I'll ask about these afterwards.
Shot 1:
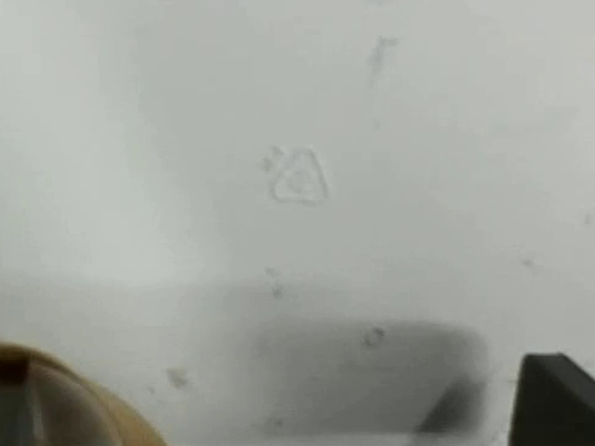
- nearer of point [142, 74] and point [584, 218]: Point [142, 74].
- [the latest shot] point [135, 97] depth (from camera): 15 centimeters.
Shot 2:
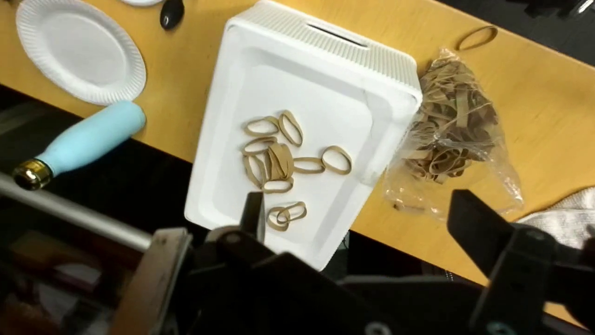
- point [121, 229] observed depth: 65 centimeters.
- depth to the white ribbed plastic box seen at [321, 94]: 45 centimeters.
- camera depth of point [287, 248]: 59 centimeters.
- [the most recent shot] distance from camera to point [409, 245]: 74 centimeters.
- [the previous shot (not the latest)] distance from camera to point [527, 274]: 17 centimeters.
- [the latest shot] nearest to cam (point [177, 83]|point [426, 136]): Point [426, 136].
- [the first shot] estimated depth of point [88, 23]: 14 centimeters.
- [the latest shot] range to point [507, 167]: 41 centimeters.
